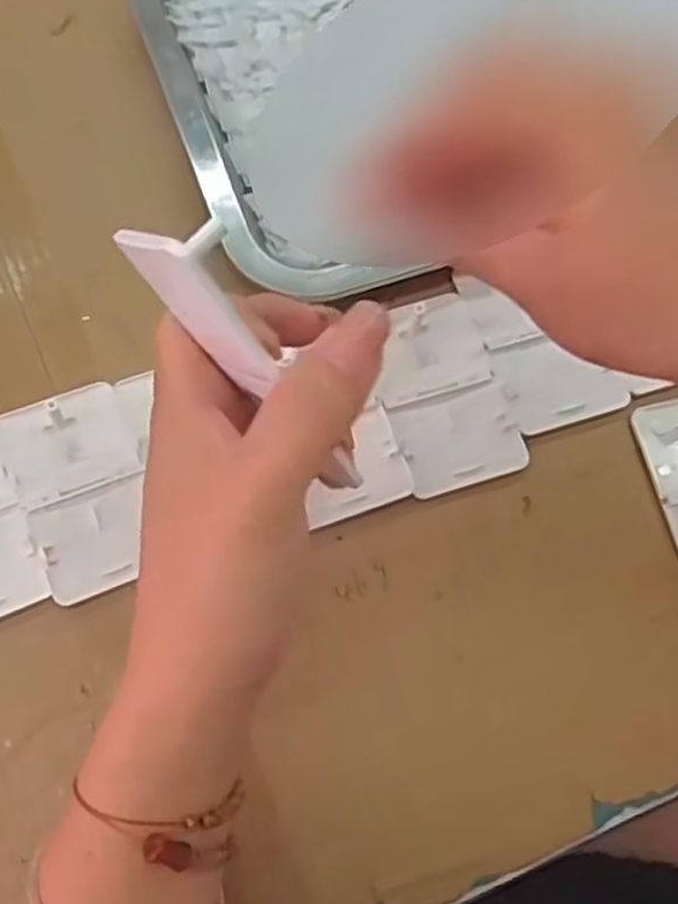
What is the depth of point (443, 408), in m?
0.347
